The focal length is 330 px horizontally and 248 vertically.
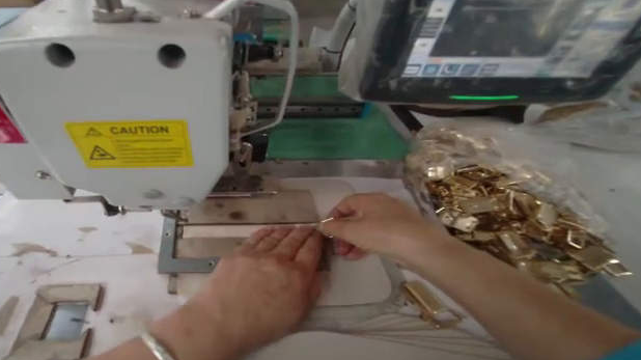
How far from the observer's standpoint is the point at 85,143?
151mm

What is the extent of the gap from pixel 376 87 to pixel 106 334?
1.157ft

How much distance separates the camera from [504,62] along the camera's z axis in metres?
0.324

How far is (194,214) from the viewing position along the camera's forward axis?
33.3 centimetres

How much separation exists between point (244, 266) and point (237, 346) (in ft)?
0.236

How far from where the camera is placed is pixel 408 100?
32.7 centimetres

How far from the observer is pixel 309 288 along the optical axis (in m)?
0.271

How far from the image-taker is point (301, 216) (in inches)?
14.54

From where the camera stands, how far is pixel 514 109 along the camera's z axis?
732 millimetres

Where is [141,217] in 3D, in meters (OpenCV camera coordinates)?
(-0.191, 0.055, 0.321)

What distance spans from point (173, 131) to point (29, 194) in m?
0.131

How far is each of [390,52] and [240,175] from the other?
0.221m

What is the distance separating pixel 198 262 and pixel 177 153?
177 millimetres

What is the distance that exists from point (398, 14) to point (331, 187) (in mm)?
238

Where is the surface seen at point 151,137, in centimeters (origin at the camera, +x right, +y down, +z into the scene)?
(-8.8, -3.0, 15.8)

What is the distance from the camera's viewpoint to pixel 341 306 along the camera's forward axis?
30.1 cm

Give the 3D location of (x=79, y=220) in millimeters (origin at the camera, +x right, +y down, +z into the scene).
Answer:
(-253, 58, 298)

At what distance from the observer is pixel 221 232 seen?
32.9 cm
